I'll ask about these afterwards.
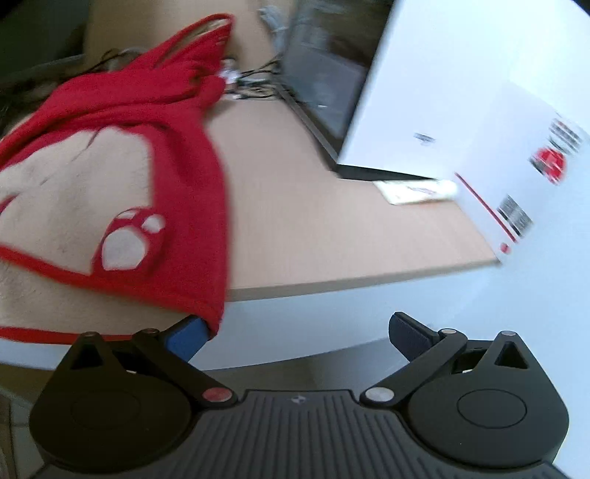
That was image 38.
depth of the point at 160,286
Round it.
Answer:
approximately 15 cm
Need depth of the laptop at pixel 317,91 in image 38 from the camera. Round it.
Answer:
approximately 33 cm
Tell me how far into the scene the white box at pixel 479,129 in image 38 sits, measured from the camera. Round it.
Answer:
approximately 28 cm
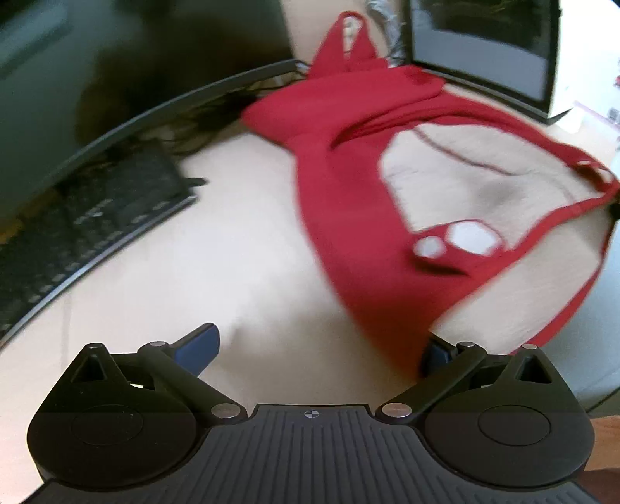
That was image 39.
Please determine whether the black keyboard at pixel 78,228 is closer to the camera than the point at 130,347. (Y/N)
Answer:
N
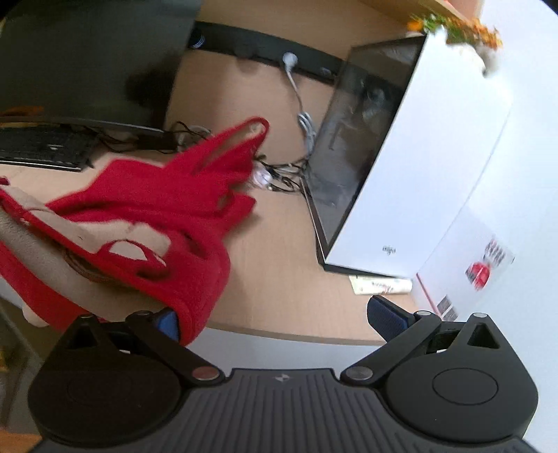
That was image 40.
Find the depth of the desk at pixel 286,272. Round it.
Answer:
approximately 41 cm
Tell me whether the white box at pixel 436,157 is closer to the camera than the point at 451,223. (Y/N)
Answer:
Y
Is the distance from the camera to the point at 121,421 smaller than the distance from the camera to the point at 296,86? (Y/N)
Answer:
Y
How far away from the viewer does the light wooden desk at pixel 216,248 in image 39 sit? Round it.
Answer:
approximately 24 cm
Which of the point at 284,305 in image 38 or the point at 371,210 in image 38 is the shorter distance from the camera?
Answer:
the point at 284,305 in image 38
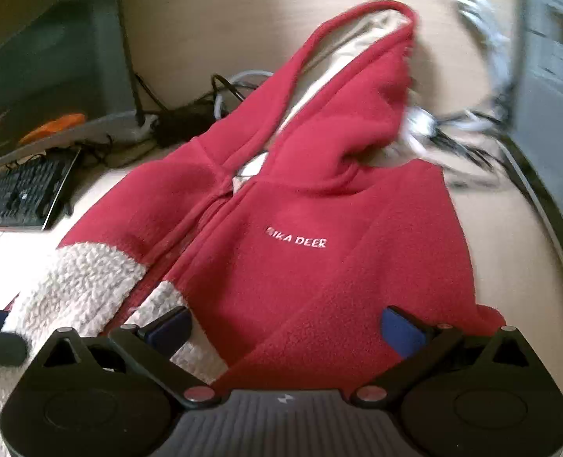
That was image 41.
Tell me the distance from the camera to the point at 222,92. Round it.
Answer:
approximately 36 cm
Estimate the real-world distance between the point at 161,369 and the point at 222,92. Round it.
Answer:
approximately 37 cm
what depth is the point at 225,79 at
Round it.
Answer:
approximately 36 cm
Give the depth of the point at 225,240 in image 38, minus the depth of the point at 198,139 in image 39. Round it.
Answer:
-25 cm
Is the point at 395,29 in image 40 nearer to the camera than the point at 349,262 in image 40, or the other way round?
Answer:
the point at 349,262 in image 40
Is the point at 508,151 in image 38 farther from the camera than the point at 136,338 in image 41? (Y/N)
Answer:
Y
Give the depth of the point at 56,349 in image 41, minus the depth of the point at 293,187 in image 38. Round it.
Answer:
-19 cm
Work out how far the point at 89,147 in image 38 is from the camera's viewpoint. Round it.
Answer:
approximately 23 cm
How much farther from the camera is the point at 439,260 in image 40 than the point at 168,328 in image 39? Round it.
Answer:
23 cm
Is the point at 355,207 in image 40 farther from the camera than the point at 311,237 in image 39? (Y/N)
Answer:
Y
